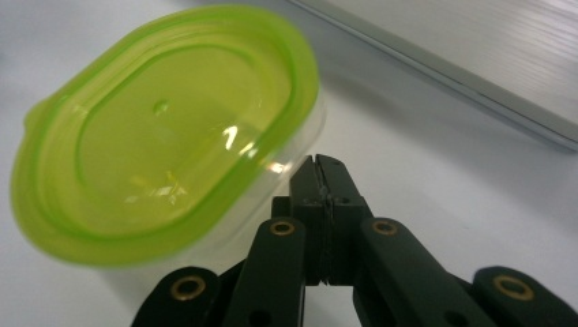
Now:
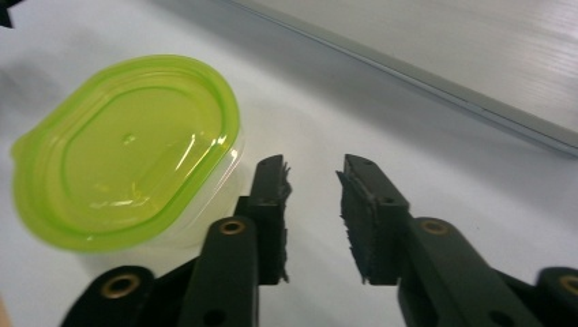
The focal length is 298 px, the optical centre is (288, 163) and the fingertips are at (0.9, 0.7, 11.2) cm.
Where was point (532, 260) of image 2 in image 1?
[517, 264]
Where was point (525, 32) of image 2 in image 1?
[530, 7]
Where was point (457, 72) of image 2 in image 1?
[453, 51]
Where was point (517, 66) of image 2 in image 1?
[518, 45]
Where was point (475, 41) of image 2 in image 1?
[475, 15]
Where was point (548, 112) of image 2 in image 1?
[549, 100]
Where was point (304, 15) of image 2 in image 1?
out of view
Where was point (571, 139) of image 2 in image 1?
[570, 131]
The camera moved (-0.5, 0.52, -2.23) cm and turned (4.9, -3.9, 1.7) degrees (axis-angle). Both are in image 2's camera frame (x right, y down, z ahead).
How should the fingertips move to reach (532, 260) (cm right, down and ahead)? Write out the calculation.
Match in image 1: (517, 264)
Lens distortion: small
With the camera's turn undone = (517, 264) rotated by (-4.9, 3.9, -1.7) degrees = (564, 292)
Disparity in x = 564 - 532 = 32 px
Pixels from centre = 564 - 288 = 276 px
Depth = (focal length · move right - pixels from centre · move ahead) / disparity = (298 · (-0.5) - 276 · (-2.23)) / 32 = (-149 - (-615.48)) / 32 = 466.48 / 32 = 14.6 cm
Right of the camera ≈ 12.1 cm
Down from the camera ≈ 4.9 cm
From the fingertips = (right, down, depth) - fingertips = (12.1, 4.9, 14.6) - (0.9, 0.7, 11.2) = (11.2, 4.2, 3.4) cm
Between the fingers? no
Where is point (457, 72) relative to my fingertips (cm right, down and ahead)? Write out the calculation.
Match in image 1: (453, 51)
Lens distortion: small
With the camera's turn undone = (453, 51) rotated by (-4.9, 3.9, -1.7) degrees = (472, 70)
Disparity in x = 472 - 457 = 15 px
Pixels from centre = 472 - 288 = 184 px
Depth = (focal length · move right - pixels from centre · move ahead) / disparity = (298 · (-0.5) - 184 · (-2.23)) / 15 = (-149 - (-410.32)) / 15 = 261.32 / 15 = 17.4 cm
Right of the camera = (x - centre x) · depth / focal length = (457 - 288) · 17.4 / 298 = 9.9 cm
Down from the camera = (y - centre y) · depth / focal length = (72 - 163) · 17.4 / 298 = -5.3 cm
From the fingertips = (right, down, depth) - fingertips = (9.9, -5.3, 17.4) - (0.9, 0.7, 11.2) = (9.0, -6.0, 6.2) cm
Between the fingers? no
